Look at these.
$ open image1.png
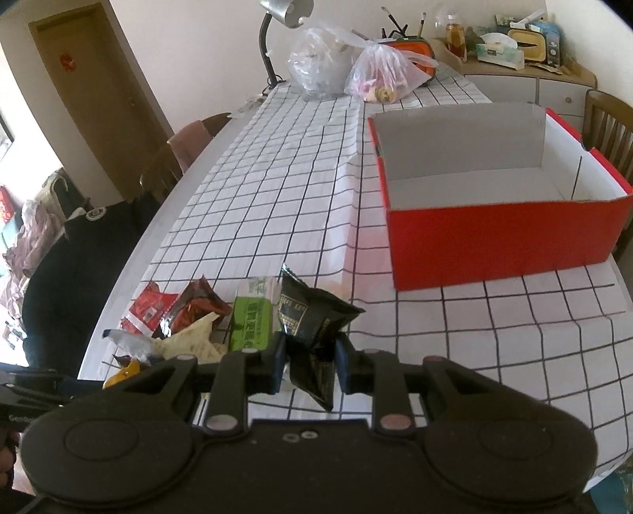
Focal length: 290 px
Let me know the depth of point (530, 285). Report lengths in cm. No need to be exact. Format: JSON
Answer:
{"value_cm": 24}
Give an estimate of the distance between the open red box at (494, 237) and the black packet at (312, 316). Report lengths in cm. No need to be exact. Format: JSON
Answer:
{"value_cm": 18}
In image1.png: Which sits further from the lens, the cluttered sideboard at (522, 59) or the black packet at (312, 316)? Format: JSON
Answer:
{"value": "cluttered sideboard"}
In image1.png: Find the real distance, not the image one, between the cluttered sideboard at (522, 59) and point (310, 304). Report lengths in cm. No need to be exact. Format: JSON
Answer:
{"value_cm": 111}
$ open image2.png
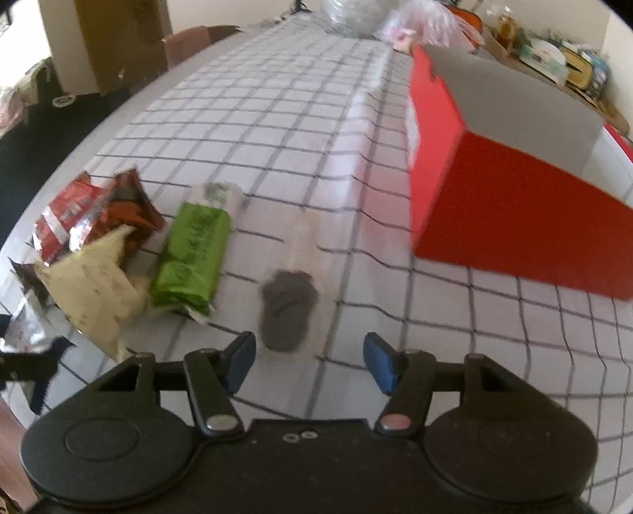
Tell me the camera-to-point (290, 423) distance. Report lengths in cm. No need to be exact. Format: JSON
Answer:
{"value_cm": 6}
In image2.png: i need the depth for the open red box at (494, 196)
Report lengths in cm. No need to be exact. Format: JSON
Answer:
{"value_cm": 14}
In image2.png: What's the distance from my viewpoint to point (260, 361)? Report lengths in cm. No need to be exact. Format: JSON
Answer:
{"value_cm": 16}
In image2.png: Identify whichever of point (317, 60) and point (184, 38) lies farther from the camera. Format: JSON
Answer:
{"value": "point (184, 38)"}
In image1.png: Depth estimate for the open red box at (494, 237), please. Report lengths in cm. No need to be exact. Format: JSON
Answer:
{"value_cm": 21}
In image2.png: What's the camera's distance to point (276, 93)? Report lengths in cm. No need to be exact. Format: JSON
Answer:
{"value_cm": 36}
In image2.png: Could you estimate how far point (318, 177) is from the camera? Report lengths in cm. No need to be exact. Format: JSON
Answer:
{"value_cm": 25}
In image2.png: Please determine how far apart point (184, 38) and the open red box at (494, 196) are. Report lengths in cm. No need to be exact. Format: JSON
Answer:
{"value_cm": 95}
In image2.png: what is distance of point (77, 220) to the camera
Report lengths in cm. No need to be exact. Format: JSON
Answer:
{"value_cm": 19}
